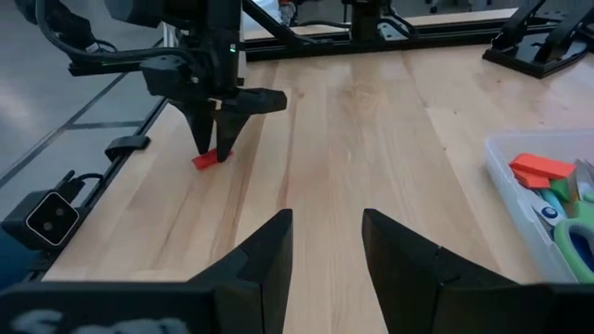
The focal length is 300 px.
Operator: Moving forward 40 centimeters along where it's aimed, does the hand stay short of the thin green eraser near <560, 185>?
Robot: no
Operator: How far forward must the end effector still travel before its fingertips come level with the red eraser near <545, 167>? In cm, please.
Robot: 17.7 centimeters.
Operator: Lateral shift needed to align the end effector with the red eraser near <545, 167>? In cm, please.
Robot: I'd say 23.1 centimeters to the right.
